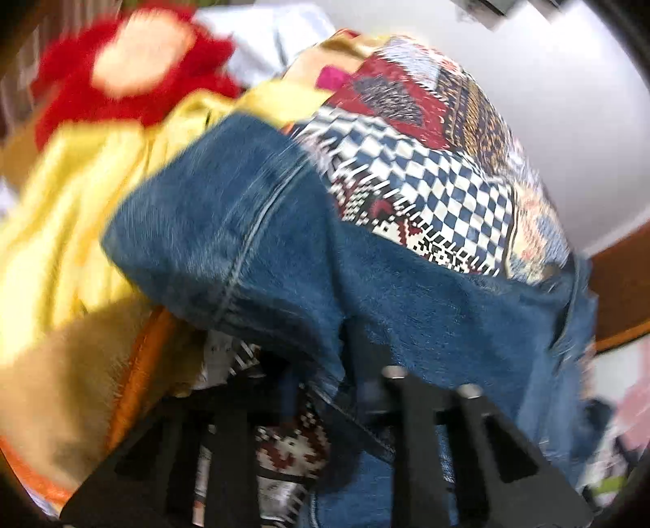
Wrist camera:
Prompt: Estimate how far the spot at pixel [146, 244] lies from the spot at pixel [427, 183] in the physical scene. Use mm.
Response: 207mm

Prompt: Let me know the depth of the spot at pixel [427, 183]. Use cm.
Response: 19.7cm

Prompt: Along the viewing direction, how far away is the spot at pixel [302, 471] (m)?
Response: 0.115m

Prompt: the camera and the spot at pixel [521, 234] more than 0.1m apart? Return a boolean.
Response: True

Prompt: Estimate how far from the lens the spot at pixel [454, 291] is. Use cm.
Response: 13.8cm

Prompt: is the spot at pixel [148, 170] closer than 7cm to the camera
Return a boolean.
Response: False

